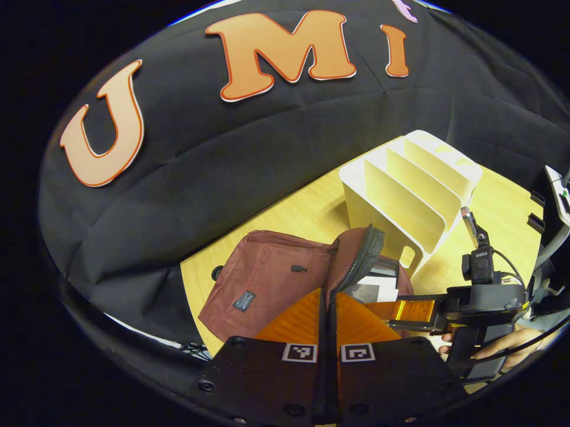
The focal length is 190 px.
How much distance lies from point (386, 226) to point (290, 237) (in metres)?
0.196

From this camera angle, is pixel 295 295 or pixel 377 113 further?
pixel 377 113

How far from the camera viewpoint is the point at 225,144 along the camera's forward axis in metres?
0.378

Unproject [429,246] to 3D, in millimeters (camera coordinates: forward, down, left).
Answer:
(307, 80, -298)

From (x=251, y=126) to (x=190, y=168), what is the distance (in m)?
0.166

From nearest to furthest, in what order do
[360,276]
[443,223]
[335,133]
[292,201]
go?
[360,276], [443,223], [335,133], [292,201]

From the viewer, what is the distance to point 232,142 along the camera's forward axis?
383mm

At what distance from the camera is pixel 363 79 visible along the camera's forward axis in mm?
389

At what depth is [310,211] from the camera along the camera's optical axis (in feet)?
1.837

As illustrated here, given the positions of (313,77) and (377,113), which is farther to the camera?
(377,113)

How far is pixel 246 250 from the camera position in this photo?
39.8cm

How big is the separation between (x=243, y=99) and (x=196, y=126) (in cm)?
11.2

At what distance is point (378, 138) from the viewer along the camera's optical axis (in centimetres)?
61.7

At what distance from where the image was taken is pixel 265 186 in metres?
0.531

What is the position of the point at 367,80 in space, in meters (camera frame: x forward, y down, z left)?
(0.394, -0.460, -0.218)

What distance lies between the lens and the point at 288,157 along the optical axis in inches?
19.66

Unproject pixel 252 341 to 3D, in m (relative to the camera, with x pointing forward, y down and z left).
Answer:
(0.068, 0.066, 0.019)

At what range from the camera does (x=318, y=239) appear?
0.480m

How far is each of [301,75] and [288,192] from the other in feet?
1.317

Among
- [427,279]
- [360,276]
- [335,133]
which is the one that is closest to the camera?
[360,276]

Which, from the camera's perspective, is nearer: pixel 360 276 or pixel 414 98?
pixel 360 276

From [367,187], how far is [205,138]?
38.9 centimetres

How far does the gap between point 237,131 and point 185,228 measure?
0.302m
